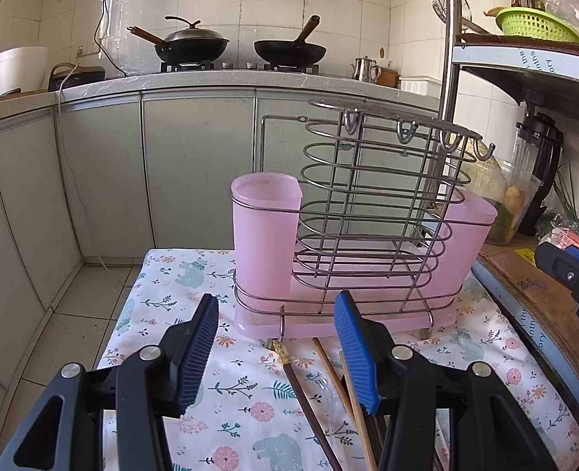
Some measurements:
Prompt: Which one is less deep in the scene, the point at (168,31) or the point at (322,430)?
Response: The point at (322,430)

Prompt: Estimate the distance that separates the point at (284,280) and the point at (422,34). Report lengths in cm.
Response: 138.5 cm

Prompt: Distance of the point at (422,34) from the lens? Report lengths in cm.
Response: 98.5 cm

